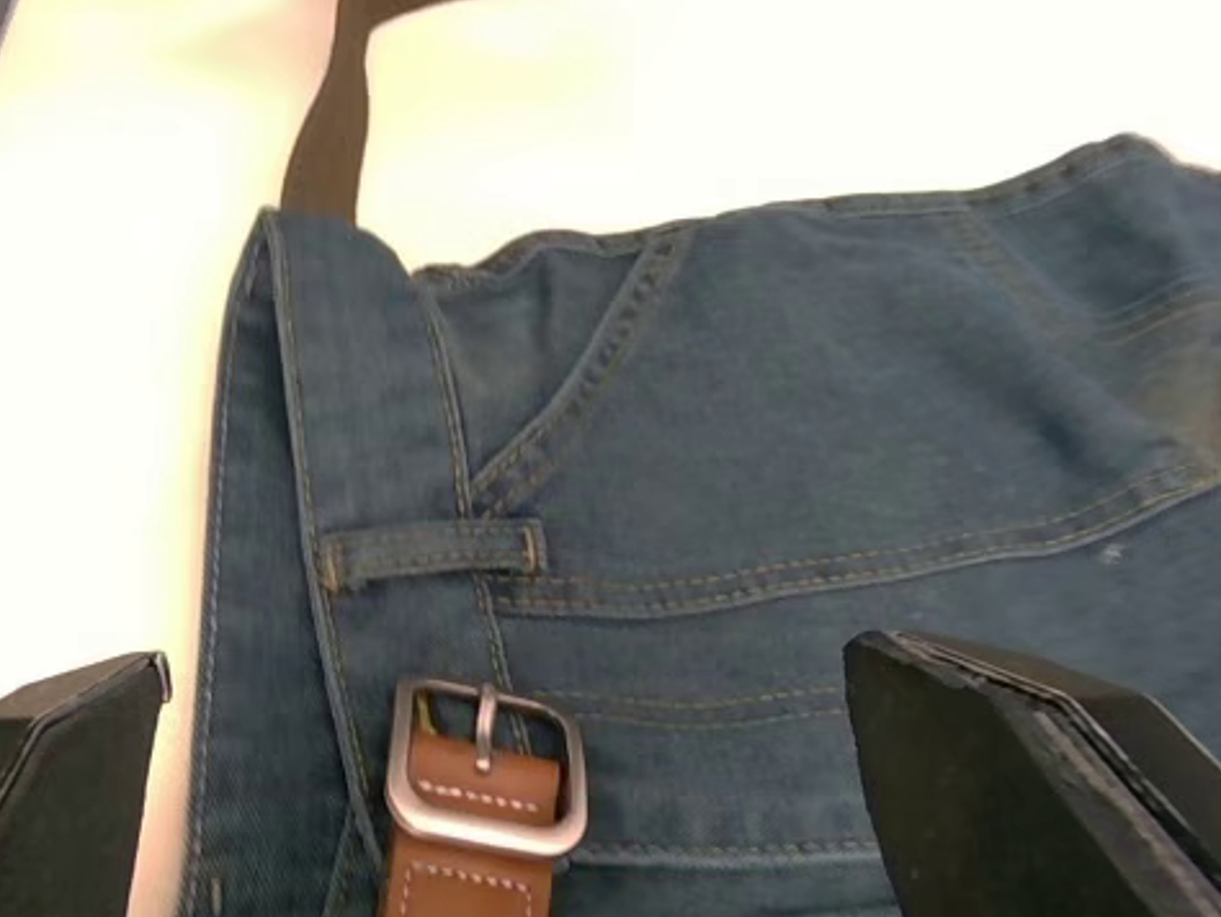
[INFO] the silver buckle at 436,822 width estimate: 3.9 centimeters
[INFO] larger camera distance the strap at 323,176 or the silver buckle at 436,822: The strap
